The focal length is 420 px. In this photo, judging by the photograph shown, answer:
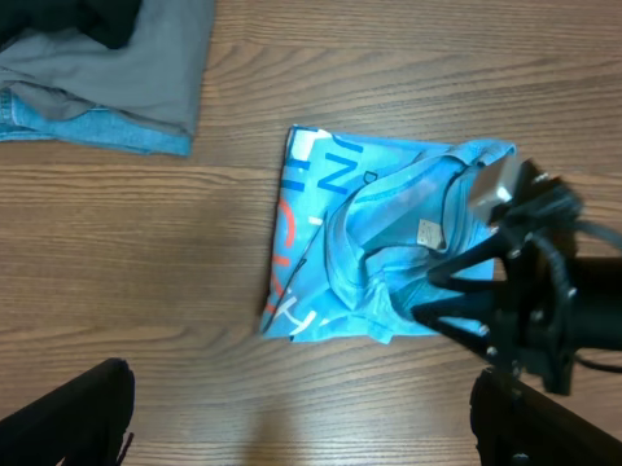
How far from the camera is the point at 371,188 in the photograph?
38.8 centimetres

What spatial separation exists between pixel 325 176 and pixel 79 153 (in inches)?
9.62

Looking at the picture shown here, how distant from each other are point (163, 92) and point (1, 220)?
0.21 m

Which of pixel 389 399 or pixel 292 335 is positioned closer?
pixel 292 335

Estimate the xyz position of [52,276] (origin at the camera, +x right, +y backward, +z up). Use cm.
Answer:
(-25.7, -41.2, -4.3)

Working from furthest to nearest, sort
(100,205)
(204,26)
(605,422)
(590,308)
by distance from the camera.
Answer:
1. (605,422)
2. (100,205)
3. (204,26)
4. (590,308)

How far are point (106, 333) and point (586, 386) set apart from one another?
511 mm

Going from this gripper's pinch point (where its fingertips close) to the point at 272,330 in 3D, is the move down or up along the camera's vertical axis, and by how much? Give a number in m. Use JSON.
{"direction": "down", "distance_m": 0.055}

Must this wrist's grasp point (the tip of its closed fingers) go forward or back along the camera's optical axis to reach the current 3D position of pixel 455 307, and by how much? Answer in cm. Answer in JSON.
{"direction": "forward", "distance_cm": 18.5}

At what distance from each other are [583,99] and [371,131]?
232mm

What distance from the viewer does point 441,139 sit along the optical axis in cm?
43.6

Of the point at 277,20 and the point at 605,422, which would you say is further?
the point at 605,422

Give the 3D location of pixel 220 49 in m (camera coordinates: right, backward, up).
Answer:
(-0.090, -0.417, 0.182)

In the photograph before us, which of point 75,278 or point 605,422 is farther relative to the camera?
point 605,422

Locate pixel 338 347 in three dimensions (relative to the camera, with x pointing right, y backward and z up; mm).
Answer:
(29, -436, -119)

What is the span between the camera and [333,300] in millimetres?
383

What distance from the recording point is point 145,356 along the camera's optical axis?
1.384ft

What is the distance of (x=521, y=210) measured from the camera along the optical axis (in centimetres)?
22.6

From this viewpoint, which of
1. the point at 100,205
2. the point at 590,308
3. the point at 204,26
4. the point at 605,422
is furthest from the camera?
the point at 605,422

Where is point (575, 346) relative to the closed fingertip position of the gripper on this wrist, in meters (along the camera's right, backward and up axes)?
(0.161, -0.156, -0.034)

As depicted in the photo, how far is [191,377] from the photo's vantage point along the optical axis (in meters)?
0.43

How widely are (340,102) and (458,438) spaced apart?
37.5 cm

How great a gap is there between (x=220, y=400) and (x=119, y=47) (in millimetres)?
342

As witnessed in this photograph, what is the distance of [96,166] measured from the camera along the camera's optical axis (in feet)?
1.35

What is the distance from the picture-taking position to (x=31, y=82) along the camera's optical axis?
0.34m

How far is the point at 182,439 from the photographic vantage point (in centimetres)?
42.7

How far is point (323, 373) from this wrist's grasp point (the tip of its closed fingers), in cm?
35.9
